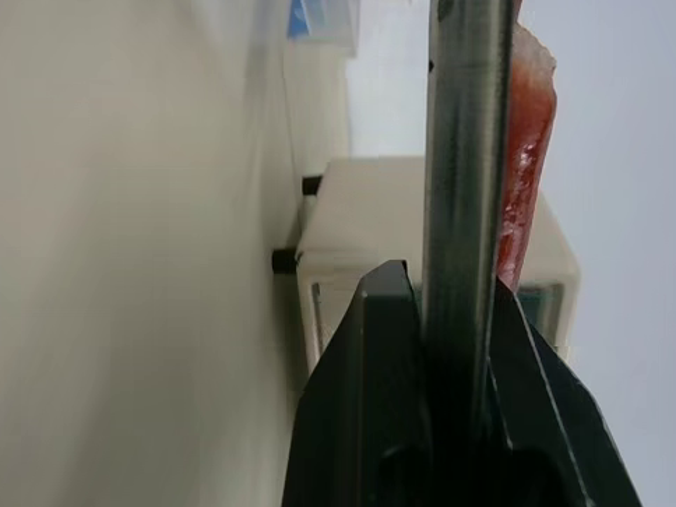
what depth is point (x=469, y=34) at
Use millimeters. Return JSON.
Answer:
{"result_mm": 55}
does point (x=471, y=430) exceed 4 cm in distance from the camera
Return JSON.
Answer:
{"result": true}
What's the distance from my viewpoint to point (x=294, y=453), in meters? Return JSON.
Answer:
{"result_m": 0.062}
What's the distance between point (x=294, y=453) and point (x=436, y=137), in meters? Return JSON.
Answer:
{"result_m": 0.038}
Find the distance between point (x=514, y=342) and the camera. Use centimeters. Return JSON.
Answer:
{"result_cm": 6.7}
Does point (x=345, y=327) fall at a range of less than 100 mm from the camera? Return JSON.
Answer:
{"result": true}
